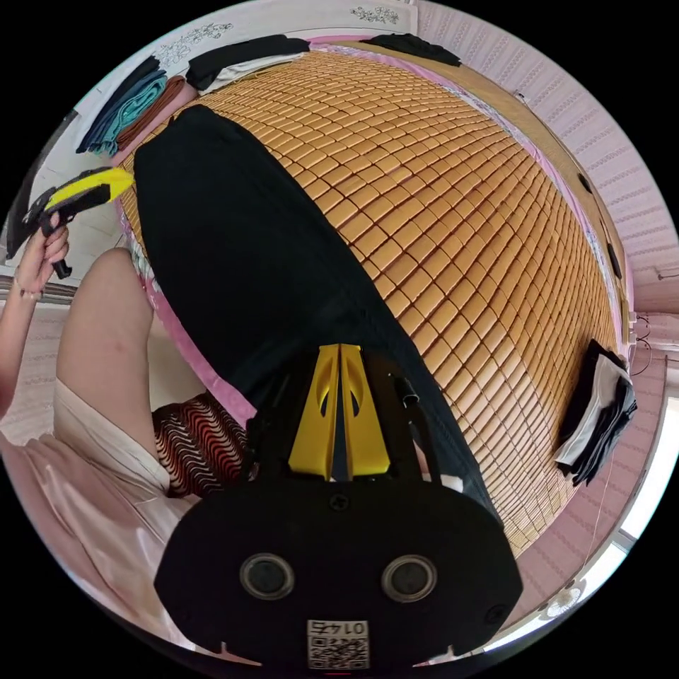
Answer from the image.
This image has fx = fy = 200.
[request] Please tell me the depth of the spot at (318, 187) as seen from the camera. Reply in plain English.
[reply] The depth is 19.9 centimetres.
[request] Distance of the spot at (225, 465) relative to the spot at (318, 187)? Reply in plain English.
[reply] approx 54.2 centimetres
[request] Need depth of the spot at (346, 206) from the camera. Reply in plain English.
[reply] The camera is 20.3 centimetres from the spot at (346, 206).
[request] What's the z-distance of the spot at (489, 337) from the camera? Reply in plain English.
[reply] Close to 21.3 centimetres.
[request] Distance, the spot at (346, 206) to the spot at (361, 493)? Reply in plain English.
[reply] 26.1 centimetres or so.
[request] In this picture, how far from the camera is the spot at (169, 269)? Reply in plain English.
[reply] The spot at (169, 269) sits about 17.8 centimetres away.
[request] Distance between the spot at (169, 269) and the spot at (489, 337) please
Reply in plain English.
[reply] Looks like 41.2 centimetres.
[request] Give me the depth of the spot at (361, 493). Reply in plain English.
[reply] Depth: 4.6 centimetres.
